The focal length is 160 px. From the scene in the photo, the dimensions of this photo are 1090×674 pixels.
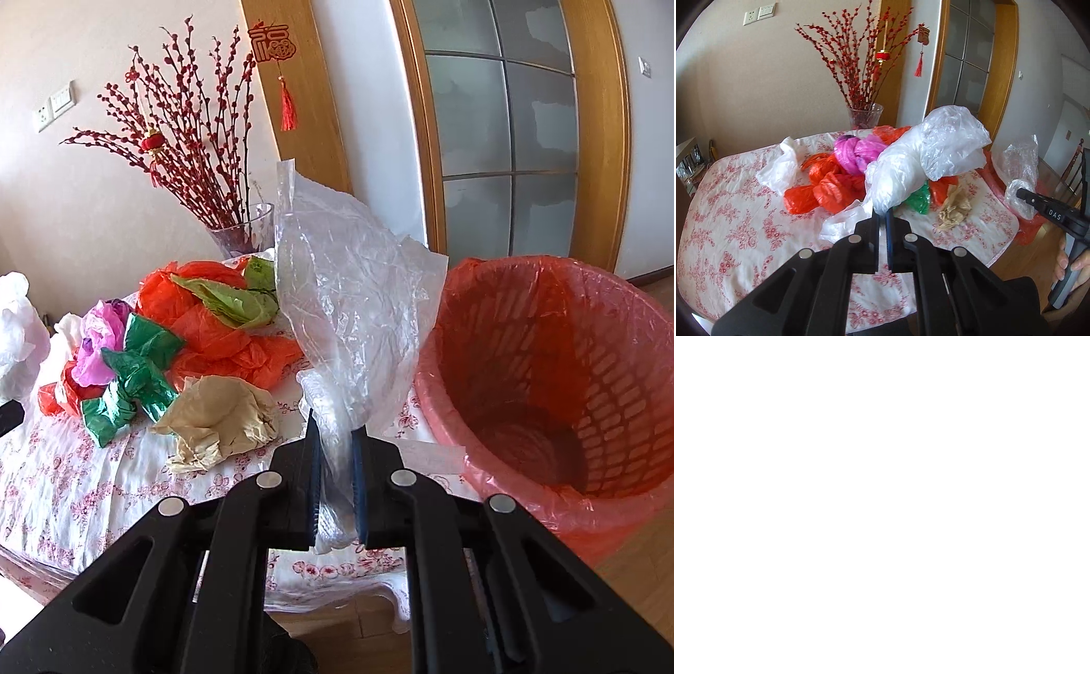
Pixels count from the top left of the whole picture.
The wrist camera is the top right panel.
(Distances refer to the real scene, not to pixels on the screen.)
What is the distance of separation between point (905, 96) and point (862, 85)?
0.42m

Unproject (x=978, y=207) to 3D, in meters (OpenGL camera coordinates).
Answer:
(0.183, -0.073, -0.256)

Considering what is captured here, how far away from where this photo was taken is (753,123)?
1.977 ft

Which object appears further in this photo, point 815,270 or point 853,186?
point 853,186

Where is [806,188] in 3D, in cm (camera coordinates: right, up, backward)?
(-10.5, -2.6, -20.1)

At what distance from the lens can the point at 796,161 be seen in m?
0.23

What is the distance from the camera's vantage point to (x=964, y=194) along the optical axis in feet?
0.82

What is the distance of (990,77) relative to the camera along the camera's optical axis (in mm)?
1170

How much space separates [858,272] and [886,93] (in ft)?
2.72

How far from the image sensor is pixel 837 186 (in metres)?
0.20

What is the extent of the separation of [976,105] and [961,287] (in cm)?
184.7

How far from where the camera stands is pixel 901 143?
0.14 meters

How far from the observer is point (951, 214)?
226 millimetres

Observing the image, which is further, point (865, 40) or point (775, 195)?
point (865, 40)

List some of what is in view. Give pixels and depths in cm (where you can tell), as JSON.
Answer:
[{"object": "glass vase", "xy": [864, 116]}, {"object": "table", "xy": [727, 227]}, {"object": "pink bag", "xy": [854, 152], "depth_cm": 22.3}, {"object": "clear bag", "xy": [1021, 166]}, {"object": "white plastic bag", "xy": [921, 157], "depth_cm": 12.9}]

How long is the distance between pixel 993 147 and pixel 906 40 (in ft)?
5.43

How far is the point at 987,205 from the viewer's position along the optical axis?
0.26 m

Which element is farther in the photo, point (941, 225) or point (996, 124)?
point (996, 124)
